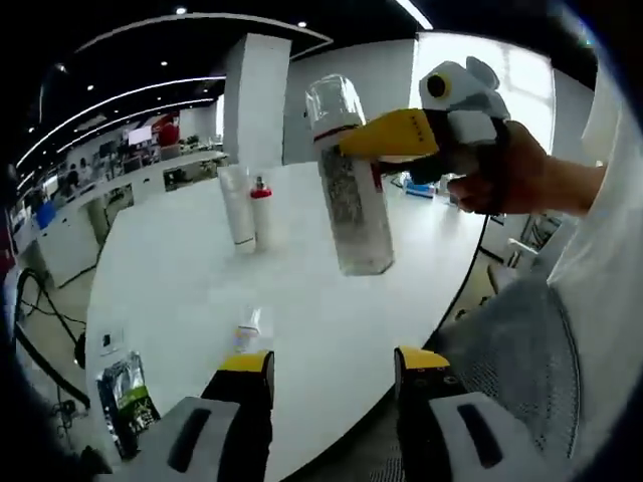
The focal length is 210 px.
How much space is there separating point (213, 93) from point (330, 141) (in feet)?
22.491

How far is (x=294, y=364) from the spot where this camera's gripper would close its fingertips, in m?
0.137

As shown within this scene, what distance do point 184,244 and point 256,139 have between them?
2.533m

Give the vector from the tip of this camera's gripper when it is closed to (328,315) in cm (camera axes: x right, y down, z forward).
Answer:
(-0.2, 3.8, 17.1)

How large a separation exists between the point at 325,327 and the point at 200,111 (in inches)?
278.67

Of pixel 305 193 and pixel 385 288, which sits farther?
pixel 305 193

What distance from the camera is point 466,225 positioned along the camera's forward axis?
2.106 ft

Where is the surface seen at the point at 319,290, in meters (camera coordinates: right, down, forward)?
(-0.018, 0.059, 0.338)

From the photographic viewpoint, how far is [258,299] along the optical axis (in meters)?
0.310

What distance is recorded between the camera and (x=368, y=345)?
0.838 feet

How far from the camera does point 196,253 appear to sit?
39.7 centimetres

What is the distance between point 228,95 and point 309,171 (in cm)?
233.0

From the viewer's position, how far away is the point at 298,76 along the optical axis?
2610mm

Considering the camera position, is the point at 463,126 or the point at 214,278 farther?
the point at 214,278

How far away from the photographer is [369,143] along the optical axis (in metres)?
0.087

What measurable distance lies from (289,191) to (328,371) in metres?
0.682

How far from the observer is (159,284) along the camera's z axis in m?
0.303

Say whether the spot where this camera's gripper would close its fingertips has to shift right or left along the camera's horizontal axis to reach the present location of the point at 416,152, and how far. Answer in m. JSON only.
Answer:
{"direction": "right", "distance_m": 0.043}

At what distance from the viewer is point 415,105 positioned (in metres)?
1.910

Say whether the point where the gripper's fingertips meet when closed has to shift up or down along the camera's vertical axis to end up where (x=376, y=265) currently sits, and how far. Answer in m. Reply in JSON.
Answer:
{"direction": "up", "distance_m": 0.045}

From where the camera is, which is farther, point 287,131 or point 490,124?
point 287,131

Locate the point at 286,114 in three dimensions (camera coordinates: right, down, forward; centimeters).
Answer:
(-76.8, -240.5, 305.2)

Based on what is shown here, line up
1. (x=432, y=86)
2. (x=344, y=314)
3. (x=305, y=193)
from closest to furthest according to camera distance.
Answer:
(x=432, y=86), (x=344, y=314), (x=305, y=193)

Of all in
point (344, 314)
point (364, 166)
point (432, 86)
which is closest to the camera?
point (364, 166)

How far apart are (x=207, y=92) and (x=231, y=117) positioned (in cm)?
401.2

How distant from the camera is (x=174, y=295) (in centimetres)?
29.0

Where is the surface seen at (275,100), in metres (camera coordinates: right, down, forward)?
(-0.738, -2.037, 2.221)
